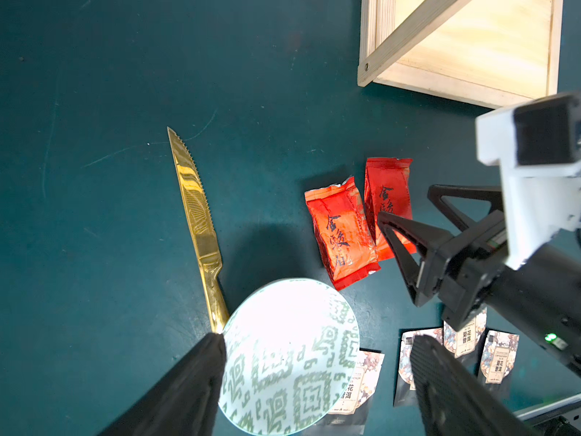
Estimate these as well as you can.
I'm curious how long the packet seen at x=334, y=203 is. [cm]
9.3 centimetres
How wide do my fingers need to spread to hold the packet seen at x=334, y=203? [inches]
2.0 inches
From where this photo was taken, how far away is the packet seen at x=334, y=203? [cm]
23.7 centimetres
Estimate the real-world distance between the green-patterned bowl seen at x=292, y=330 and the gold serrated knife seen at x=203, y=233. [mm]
121 millimetres
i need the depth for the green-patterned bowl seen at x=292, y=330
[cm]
24.0 centimetres
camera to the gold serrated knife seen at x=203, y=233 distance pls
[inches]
8.5 inches
